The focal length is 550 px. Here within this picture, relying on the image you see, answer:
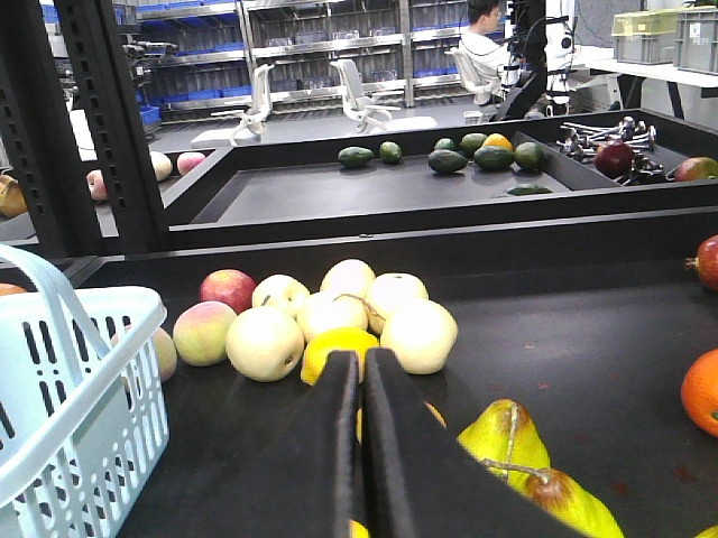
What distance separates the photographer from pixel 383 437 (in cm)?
8.4

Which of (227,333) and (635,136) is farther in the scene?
(635,136)

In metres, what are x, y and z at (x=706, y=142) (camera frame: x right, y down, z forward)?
(0.783, -0.246, 1.245)

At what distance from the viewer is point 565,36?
2169 millimetres

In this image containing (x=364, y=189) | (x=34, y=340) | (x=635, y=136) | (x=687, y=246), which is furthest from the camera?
(x=635, y=136)

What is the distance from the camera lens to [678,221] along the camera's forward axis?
79.0cm

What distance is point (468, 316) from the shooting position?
2.368 ft

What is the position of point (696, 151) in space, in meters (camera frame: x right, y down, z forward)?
(0.780, -0.232, 1.278)

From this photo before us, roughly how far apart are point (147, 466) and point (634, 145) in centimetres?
134.2

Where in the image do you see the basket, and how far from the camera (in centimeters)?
(79, 387), 37.2 centimeters

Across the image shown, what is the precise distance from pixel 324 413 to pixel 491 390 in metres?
0.518

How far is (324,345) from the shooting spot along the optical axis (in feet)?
1.910

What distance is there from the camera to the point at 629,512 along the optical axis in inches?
16.51

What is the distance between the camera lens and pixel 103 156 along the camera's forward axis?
81.6 cm

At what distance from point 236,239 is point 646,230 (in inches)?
24.87

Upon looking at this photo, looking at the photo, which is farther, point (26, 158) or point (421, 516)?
point (26, 158)

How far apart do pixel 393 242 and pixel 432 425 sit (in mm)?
734

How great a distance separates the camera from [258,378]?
0.612 meters
